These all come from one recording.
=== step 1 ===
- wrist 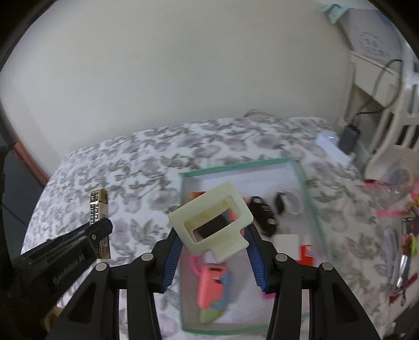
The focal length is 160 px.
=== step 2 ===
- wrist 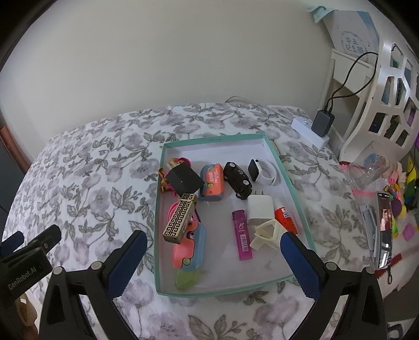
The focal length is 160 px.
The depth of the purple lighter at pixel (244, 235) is 231 mm.
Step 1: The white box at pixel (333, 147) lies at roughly 320 mm from the camera.
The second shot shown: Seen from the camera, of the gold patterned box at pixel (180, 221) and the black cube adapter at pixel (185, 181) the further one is the black cube adapter.
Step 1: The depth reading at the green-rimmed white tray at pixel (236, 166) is 327 mm.
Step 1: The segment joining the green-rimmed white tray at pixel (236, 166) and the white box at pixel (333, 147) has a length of 267 mm.
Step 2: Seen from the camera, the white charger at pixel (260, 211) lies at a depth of 238 mm.
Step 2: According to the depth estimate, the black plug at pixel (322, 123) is 322 mm from the camera.
